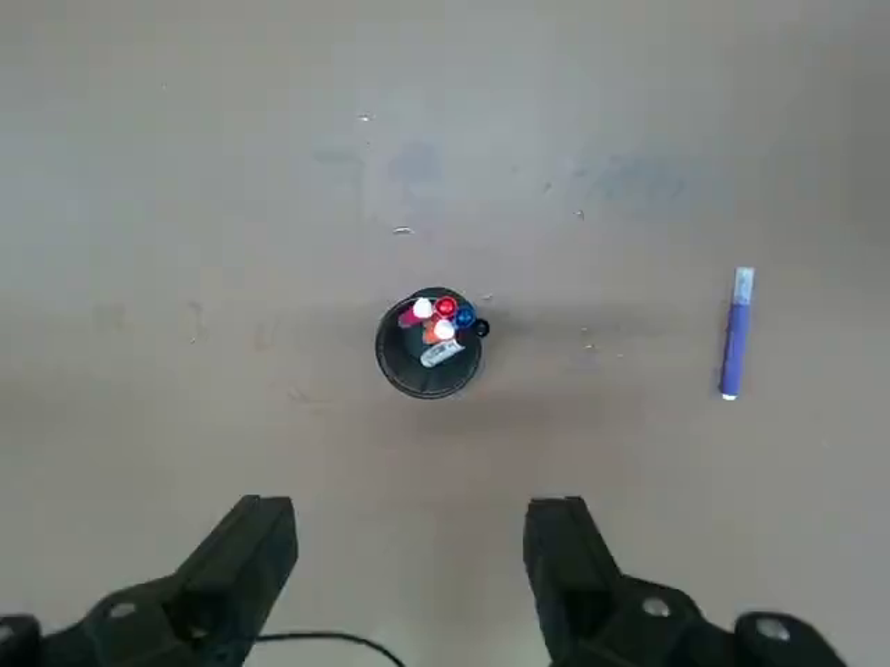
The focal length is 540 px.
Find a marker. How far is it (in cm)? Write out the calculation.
Location: (737, 334)
Edge pixels: (728, 399), (744, 267)
Size in the image = √((744 - 728)² + (399 - 267)²) = 133 px
Actual size ≈ 13.4 cm
Distance = focal length · actual size / size in the image = 540 · 13.4 / 133 = 54.4 cm
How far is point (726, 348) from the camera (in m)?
0.536
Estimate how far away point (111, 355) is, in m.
0.573
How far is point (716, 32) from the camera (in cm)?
48.0
